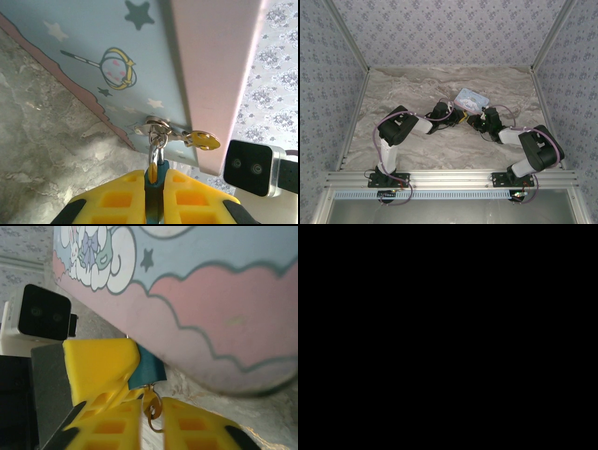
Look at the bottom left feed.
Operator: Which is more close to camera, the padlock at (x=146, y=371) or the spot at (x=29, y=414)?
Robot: It's the padlock at (x=146, y=371).
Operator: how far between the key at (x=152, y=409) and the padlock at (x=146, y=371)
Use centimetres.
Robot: Roughly 2.0 centimetres.
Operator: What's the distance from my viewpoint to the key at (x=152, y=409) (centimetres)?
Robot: Close to 9.3 centimetres.
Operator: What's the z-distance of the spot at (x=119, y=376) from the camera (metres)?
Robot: Approximately 0.091 metres.
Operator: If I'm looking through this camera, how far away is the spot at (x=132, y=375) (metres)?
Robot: It's 0.098 metres away.
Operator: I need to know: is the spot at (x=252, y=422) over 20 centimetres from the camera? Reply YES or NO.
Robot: NO.
